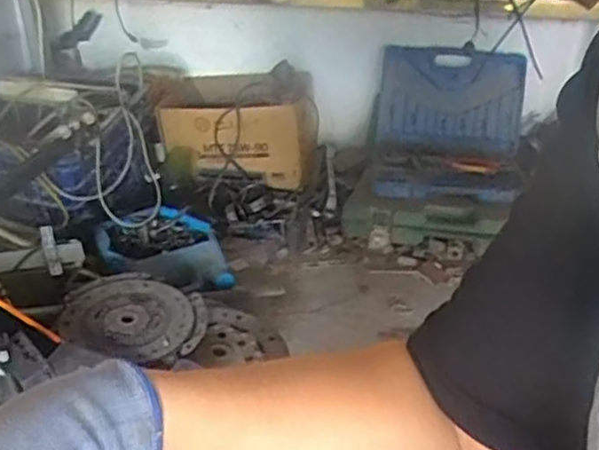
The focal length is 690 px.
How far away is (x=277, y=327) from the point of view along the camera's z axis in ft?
4.21

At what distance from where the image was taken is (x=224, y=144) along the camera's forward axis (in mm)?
1722

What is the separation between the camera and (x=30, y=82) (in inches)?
61.29

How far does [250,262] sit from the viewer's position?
148.4 centimetres

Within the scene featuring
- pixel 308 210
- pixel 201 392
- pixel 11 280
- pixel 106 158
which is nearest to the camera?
pixel 201 392

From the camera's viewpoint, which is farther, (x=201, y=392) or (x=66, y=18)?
(x=66, y=18)

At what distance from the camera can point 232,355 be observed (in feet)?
3.69

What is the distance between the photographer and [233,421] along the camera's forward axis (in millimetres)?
307

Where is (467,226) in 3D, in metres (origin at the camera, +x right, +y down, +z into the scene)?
(0.375, 0.004, 1.549)

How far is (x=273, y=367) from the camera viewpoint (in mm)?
336

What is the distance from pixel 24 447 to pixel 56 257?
3.403 feet

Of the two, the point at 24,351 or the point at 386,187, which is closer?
the point at 24,351

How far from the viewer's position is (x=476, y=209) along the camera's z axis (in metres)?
1.55

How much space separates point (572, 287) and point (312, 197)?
1.42 meters

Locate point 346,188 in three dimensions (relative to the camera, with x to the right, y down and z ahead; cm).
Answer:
(11.7, -9.0, 172.9)

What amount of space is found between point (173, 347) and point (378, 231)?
2.210 feet

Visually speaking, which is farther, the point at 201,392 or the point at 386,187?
the point at 386,187

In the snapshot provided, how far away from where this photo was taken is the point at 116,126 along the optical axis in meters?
1.49

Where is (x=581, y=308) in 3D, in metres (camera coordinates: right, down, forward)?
(0.130, 0.038, 0.317)

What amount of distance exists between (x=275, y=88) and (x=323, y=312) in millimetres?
577

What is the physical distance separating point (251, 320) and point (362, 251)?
425 millimetres

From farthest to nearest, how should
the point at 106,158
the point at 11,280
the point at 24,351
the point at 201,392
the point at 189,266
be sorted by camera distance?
the point at 106,158
the point at 189,266
the point at 11,280
the point at 24,351
the point at 201,392

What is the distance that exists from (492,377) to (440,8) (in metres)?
1.29
